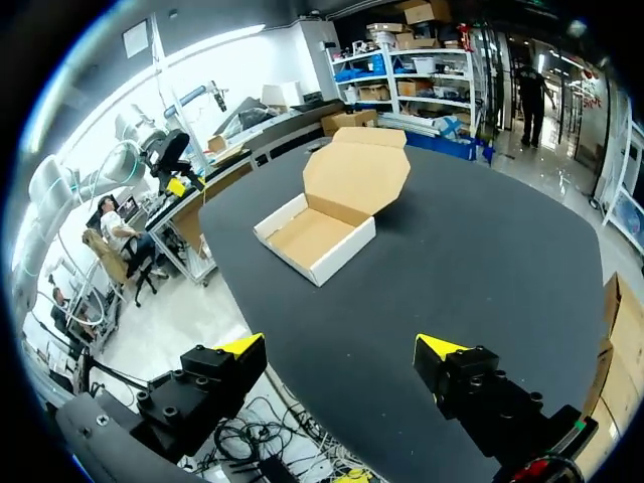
<question>The surface at (209,232) is how far from the camera?</question>
<answer>~54.9 centimetres</answer>
<question>Compute the norm of the vector from the surface at (264,131) to the box at (343,250).</question>
<answer>~198.1 centimetres</answer>
<question>Tell me: the surface at (264,131) or the surface at (476,250), which is nearer the camera?</question>
<answer>The surface at (476,250)</answer>
<question>What's the depth to the box at (343,250)?</question>
<answer>~33.1 centimetres</answer>
